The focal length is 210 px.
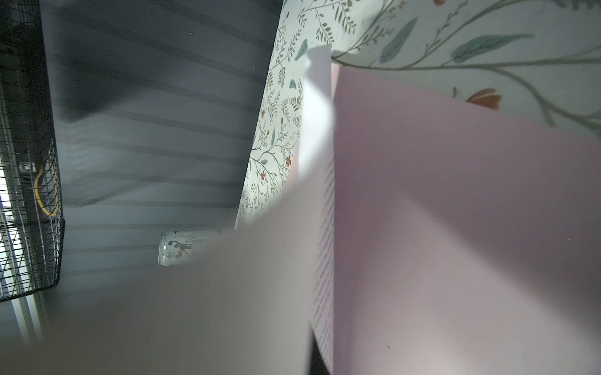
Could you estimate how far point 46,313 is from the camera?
1.492ft

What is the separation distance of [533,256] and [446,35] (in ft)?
0.379

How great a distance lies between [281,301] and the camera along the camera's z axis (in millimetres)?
86

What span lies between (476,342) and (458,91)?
0.392ft

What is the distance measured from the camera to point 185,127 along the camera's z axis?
1.324ft

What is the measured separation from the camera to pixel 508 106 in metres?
0.097

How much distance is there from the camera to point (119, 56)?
0.324 meters

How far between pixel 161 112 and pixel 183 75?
0.240ft

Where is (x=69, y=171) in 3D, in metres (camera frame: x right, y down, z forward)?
(-0.384, -0.019, 0.365)

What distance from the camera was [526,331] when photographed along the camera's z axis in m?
0.087

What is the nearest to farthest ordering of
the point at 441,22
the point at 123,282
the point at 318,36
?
the point at 441,22 → the point at 318,36 → the point at 123,282

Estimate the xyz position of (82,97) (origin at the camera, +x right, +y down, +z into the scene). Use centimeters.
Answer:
(-32.4, -12.6, 32.8)

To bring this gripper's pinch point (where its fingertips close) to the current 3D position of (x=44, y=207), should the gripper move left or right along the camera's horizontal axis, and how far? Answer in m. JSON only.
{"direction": "left", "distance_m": 0.287}

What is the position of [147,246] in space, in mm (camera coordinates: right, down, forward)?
(-330, 138, 487)

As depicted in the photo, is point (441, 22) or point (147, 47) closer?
point (441, 22)

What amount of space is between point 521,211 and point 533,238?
0.43 inches

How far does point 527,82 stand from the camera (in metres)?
0.093

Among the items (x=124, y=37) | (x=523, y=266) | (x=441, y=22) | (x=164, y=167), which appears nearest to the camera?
(x=523, y=266)

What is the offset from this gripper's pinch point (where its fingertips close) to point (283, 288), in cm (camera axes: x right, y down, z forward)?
(-0.3, -0.1, 1.0)

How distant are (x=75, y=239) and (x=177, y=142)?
0.274 m

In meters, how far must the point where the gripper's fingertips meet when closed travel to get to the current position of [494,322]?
0.094

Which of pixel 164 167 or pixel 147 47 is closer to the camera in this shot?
pixel 147 47

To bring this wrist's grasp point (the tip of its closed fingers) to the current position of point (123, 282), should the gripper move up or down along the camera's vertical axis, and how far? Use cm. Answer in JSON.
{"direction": "down", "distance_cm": 17.3}

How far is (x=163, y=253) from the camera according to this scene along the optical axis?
1.186 ft

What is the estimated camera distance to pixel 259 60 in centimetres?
40.4

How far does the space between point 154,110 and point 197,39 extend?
0.447 feet

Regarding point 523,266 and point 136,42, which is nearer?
point 523,266
